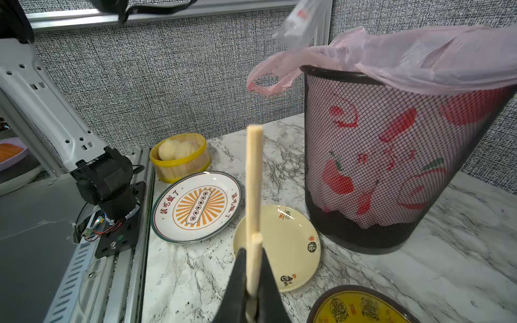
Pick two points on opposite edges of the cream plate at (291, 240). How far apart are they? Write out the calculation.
Real size ≈ 14.0 cm
Edge pixels: (278, 205), (305, 282)
Size in the image = √((305 − 278)² + (282 − 205)²) = 82 px
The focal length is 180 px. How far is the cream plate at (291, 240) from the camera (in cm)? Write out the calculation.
Distance from the camera = focal length × real size / size in the image = 180 × 14.0 / 82 = 30.7 cm
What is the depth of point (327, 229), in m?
0.327
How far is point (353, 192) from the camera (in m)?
0.253
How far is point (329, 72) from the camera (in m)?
0.192
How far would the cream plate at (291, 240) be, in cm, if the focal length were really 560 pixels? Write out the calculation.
Distance from the camera = focal length × real size / size in the image = 560 × 14.0 / 82 = 95.6 cm
